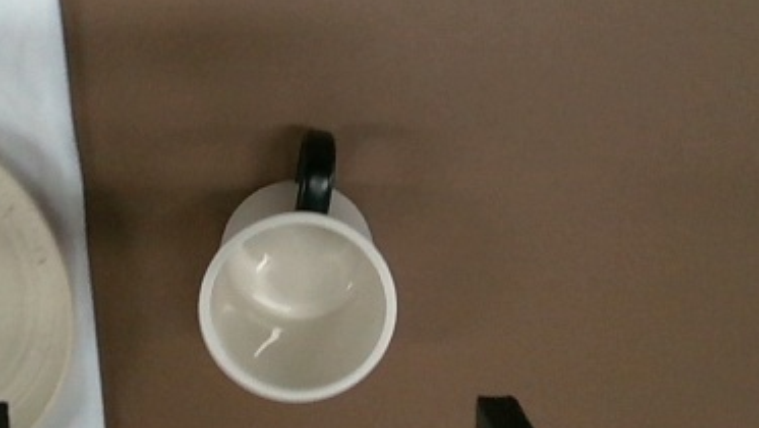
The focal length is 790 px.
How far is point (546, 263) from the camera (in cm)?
46.5
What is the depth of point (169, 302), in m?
0.47
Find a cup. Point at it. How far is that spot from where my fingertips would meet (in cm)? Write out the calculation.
Where the fingertips would meet: pixel (244, 412), depth ≈ 16.4 cm
Cup: pixel (298, 286), depth ≈ 46.2 cm
Forward = object depth - fingertip depth = 46.2 - 16.4 = 29.8 cm
Right of the fingertips ≈ 1.2 cm
Down from the fingertips ≈ 3.4 cm
Straight-line distance = √(forward² + right² + down²) = √(29.8² + 1.2² + 3.4²) = 30.0 cm
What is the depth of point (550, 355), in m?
0.47
